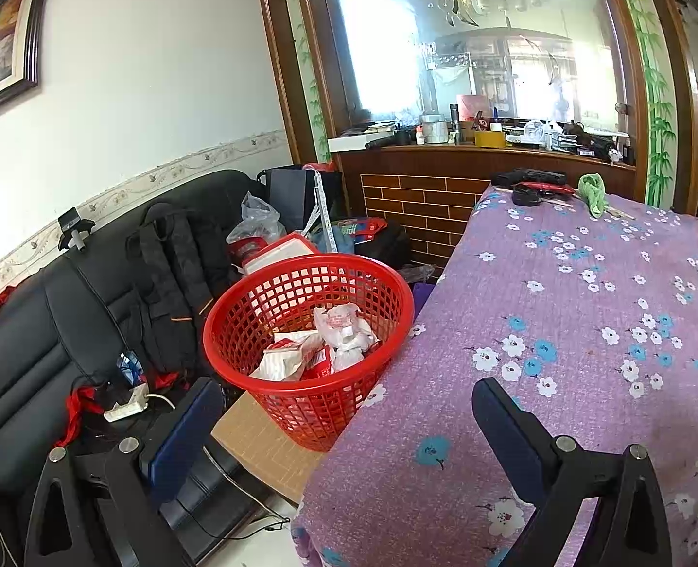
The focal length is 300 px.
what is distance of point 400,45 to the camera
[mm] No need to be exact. approx. 978 mm
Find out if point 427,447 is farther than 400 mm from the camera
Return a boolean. false
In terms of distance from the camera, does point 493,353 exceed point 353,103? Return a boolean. false
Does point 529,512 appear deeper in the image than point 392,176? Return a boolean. false
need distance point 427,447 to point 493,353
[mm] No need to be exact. approx. 107 mm
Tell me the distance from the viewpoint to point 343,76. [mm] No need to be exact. approx. 1133 mm
